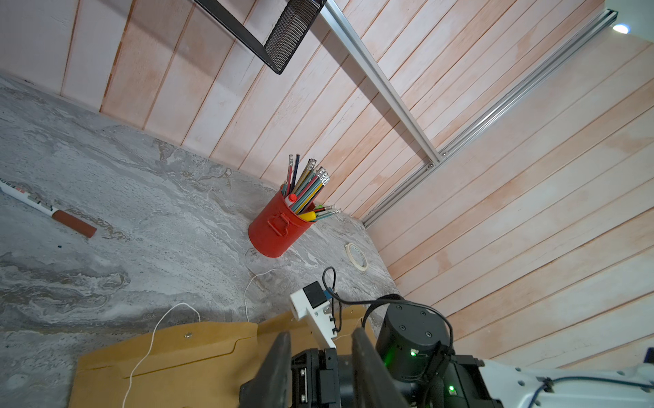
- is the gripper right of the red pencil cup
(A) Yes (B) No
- A
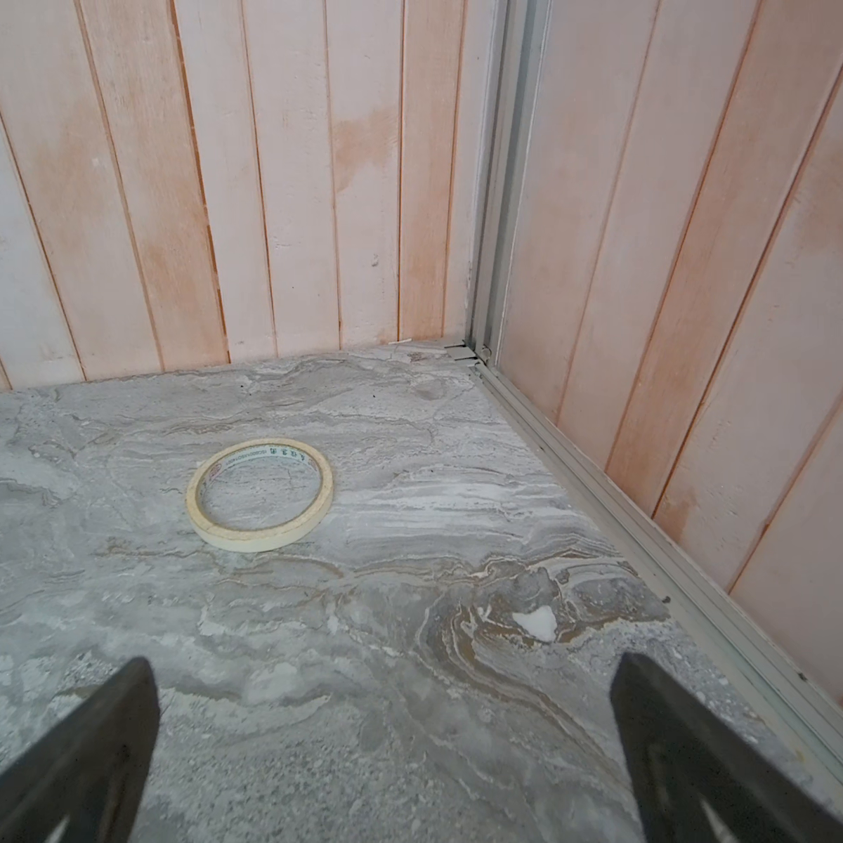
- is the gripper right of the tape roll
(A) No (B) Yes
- B
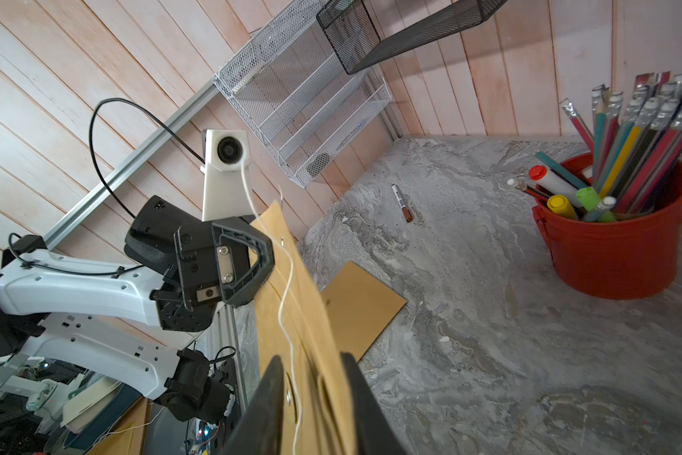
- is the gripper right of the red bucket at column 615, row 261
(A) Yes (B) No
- B
